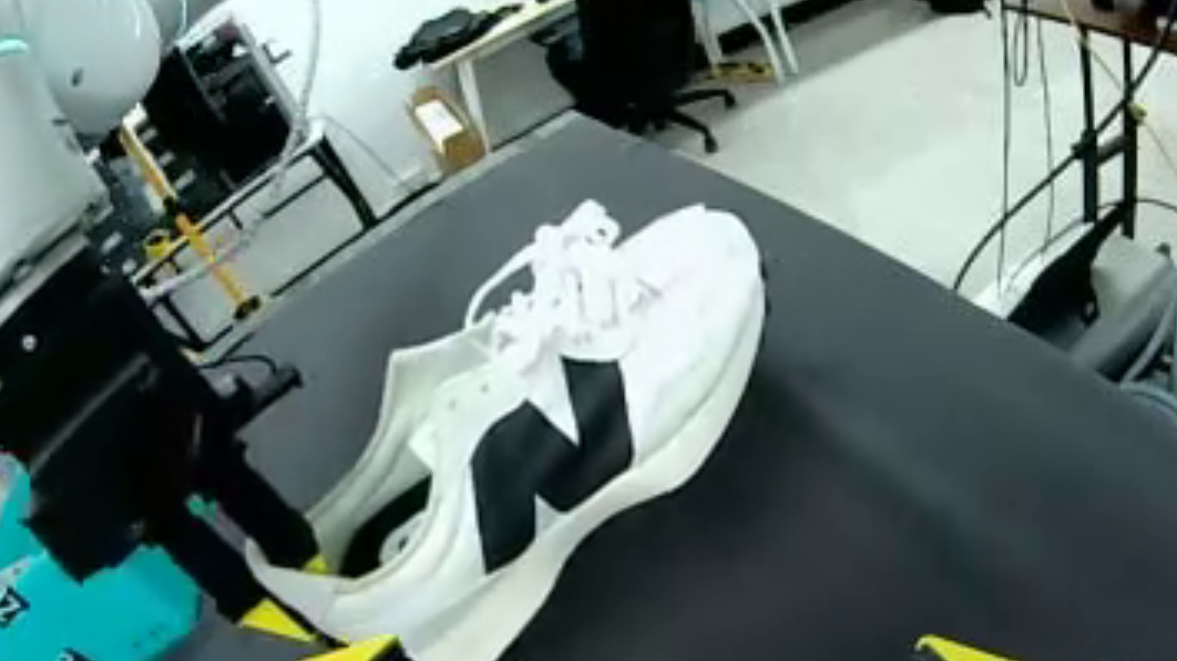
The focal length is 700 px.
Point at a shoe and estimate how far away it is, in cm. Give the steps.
Position in the image: (576, 400)
Endpoints: (440, 340), (610, 518)
Apparent size = sqrt((610 - 440)^2 + (518 - 340)^2) = 246 px
Real size ≈ 11.5 cm
Distance = focal length * real size / apparent size = 700 * 11.5 / 246 = 32.7 cm
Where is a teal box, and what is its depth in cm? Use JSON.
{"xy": [111, 632], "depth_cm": 47.3}
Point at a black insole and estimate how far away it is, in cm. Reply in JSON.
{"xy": [370, 536], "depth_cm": 32.0}
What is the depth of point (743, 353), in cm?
34.7
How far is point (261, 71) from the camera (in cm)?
222.0
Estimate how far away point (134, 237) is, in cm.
230.9
